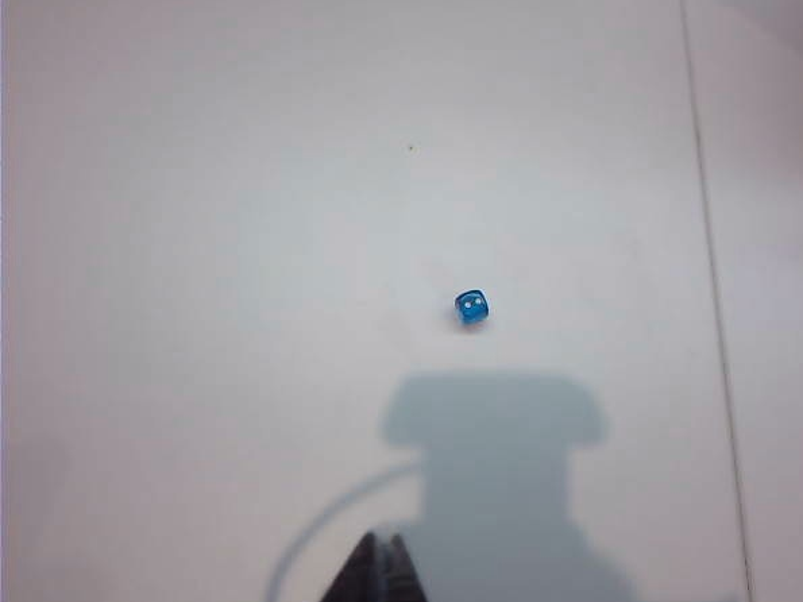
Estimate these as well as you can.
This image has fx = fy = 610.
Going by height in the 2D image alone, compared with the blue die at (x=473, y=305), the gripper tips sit lower.
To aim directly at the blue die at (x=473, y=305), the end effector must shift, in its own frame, down.
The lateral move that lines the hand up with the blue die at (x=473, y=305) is 0.020 m to the right.
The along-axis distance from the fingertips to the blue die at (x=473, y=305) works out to 0.157 m.
